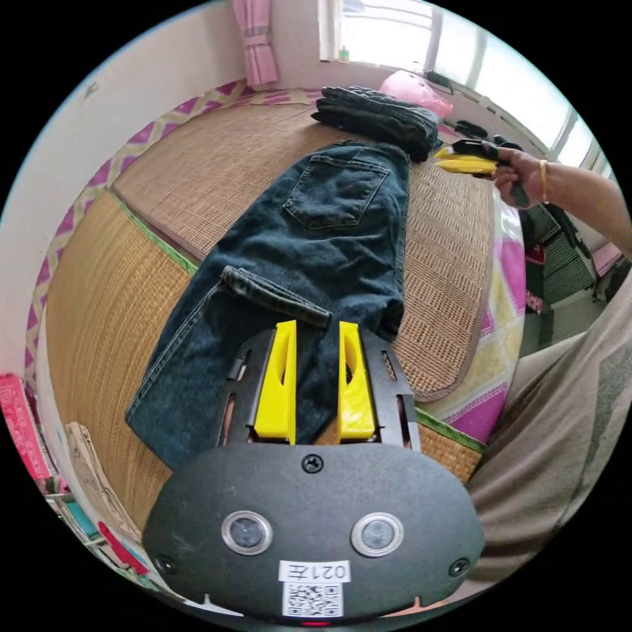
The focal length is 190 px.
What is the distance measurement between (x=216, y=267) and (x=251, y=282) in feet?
0.338

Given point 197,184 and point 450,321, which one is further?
point 197,184

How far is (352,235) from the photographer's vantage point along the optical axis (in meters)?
0.309

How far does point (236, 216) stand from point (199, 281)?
17.7 cm

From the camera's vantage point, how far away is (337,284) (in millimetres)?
295

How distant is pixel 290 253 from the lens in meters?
0.310

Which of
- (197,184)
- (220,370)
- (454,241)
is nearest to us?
(220,370)

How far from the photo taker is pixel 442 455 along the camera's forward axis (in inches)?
8.59

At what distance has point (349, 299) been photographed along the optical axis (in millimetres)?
285

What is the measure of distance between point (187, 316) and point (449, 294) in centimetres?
48.1

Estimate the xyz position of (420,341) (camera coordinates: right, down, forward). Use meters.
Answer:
(0.169, 0.032, 0.277)

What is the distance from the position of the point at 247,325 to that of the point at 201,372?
0.107m

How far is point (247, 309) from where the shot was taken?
0.269m

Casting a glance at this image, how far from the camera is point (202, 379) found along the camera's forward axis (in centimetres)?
24.9

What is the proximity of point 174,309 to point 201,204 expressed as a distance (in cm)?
30.9

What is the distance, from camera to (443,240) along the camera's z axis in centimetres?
33.2

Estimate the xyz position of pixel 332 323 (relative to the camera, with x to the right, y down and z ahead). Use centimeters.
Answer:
(2.3, 0.3, 27.7)

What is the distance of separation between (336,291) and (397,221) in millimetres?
188

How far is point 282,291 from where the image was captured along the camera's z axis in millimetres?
278

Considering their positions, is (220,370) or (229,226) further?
(229,226)

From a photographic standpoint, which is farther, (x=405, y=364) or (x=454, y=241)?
(x=454, y=241)

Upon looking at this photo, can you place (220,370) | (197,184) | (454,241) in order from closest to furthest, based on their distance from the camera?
1. (220,370)
2. (454,241)
3. (197,184)

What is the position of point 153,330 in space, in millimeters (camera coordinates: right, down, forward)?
(-330, 19, 288)
